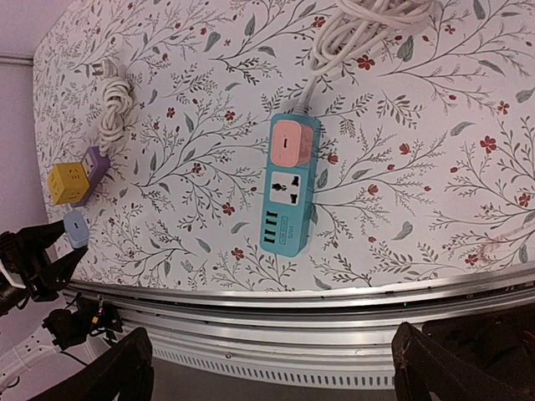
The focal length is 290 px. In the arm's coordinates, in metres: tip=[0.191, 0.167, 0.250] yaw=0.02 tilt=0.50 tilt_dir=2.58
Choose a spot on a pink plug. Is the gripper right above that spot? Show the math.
Pink plug: pixel (292, 137)
Going straight down, the gripper lands at: (359, 212)
Gap right in the picture ≈ -0.052 m
Gap up in the picture ≈ 0.080 m
Picture right, in the arm's axes = (cos(yaw), sin(yaw)) = (cos(0.02), sin(0.02)) = (1.000, 0.020)
Picture up, in the arm's axes = (-sin(yaw), cos(yaw)) = (-0.020, 1.000)
Move = gap right × picture right + gap up × picture up = -0.052 × (1.000, 0.020) + 0.080 × (-0.020, 1.000) = (-0.054, 0.079) m
New position = tip + move = (0.191, 0.167) + (-0.054, 0.079) = (0.137, 0.246) m
Distance to move = √((-0.054)² + 0.079²) = 0.096 m
Lined up (within 0.02 m)? 0.096 ≥ 0.02, so no
